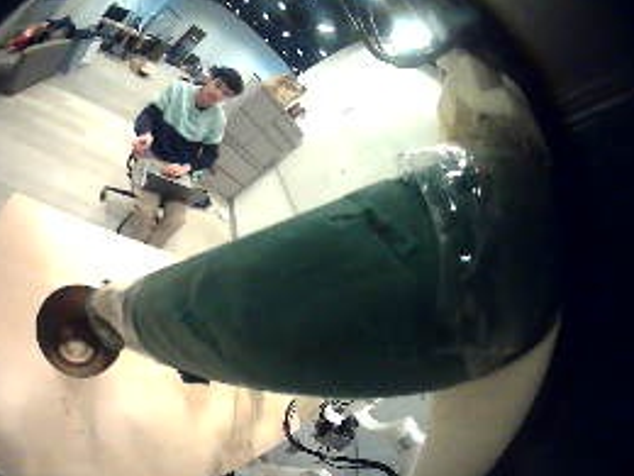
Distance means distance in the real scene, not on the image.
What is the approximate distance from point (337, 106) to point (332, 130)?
1.212 ft

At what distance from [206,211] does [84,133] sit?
1620mm

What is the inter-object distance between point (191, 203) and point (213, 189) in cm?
153.0

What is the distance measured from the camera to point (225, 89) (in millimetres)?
694

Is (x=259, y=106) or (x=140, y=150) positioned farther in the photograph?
(x=259, y=106)

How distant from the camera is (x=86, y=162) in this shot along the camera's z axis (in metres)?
0.592

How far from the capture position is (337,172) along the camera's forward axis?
182.7 centimetres

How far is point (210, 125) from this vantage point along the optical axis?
0.902 metres

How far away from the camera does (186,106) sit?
71.7cm

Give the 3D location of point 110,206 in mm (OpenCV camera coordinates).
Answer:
(-1423, -298, 738)

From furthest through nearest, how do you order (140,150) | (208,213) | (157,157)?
(208,213) → (157,157) → (140,150)

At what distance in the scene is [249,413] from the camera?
44.9 cm

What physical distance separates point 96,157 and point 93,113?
83.8cm

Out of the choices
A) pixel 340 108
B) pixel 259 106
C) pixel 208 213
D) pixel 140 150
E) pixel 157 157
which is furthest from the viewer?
pixel 340 108

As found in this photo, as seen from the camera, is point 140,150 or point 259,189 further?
point 259,189

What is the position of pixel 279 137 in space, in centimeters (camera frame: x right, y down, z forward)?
(-35.7, -119.3, 204.6)

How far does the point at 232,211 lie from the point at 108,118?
2.033m

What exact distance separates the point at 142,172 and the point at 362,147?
1.857 metres

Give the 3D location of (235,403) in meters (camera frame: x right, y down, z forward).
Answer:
(-0.207, 0.554, 0.419)

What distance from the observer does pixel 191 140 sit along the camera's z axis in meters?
0.872

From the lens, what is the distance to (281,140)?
2.091 m

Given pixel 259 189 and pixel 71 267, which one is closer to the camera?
pixel 71 267

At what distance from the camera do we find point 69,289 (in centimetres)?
5.8
